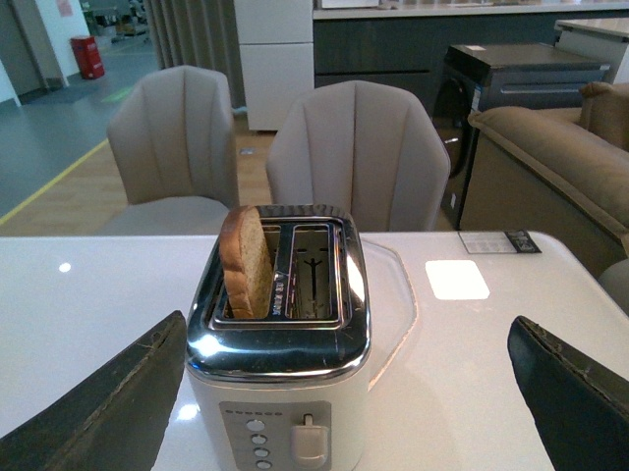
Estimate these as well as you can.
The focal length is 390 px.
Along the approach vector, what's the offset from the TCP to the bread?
The remaining forward travel before the fingers are even with the bread is 0.219 m.
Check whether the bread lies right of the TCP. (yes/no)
No.
